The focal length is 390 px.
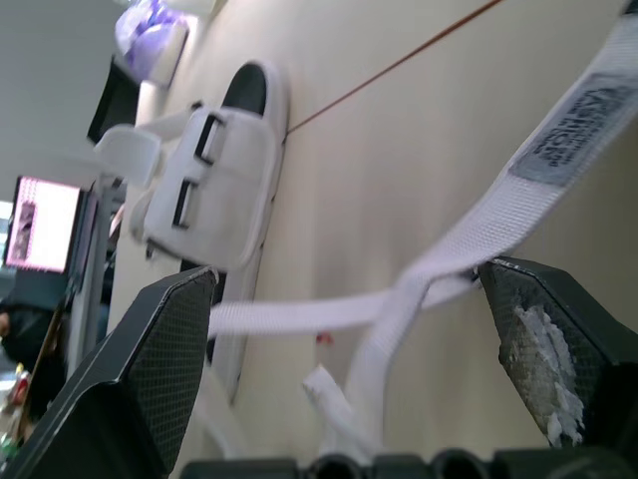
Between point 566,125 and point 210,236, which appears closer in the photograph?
point 566,125

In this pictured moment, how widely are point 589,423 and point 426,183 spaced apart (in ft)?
0.399

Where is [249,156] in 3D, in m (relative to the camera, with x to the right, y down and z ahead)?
(-0.047, -0.058, 0.261)

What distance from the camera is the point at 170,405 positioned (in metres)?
0.071

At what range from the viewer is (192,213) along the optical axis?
9.84 inches

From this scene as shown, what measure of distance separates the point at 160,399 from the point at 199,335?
0.023 metres

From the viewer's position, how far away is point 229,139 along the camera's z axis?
0.256 m

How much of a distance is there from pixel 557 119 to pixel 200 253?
21.1 centimetres

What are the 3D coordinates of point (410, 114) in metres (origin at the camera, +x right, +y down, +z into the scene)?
(0.043, -0.061, 0.185)

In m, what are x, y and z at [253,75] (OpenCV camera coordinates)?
(-0.049, -0.122, 0.285)

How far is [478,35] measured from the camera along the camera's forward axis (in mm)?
160

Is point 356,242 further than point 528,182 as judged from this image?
Yes

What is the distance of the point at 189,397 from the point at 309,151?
195mm

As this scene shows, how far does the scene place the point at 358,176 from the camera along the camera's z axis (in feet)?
0.685

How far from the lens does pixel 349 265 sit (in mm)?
202

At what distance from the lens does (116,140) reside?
34.2 centimetres

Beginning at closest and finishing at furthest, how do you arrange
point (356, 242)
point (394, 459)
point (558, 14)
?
point (394, 459), point (558, 14), point (356, 242)

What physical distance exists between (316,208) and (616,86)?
162 millimetres

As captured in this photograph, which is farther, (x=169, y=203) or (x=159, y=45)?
(x=159, y=45)

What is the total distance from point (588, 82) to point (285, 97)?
21.1cm

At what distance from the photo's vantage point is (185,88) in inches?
20.43

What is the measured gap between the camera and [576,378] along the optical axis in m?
0.064

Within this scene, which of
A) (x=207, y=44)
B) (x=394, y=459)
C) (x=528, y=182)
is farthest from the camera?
(x=207, y=44)
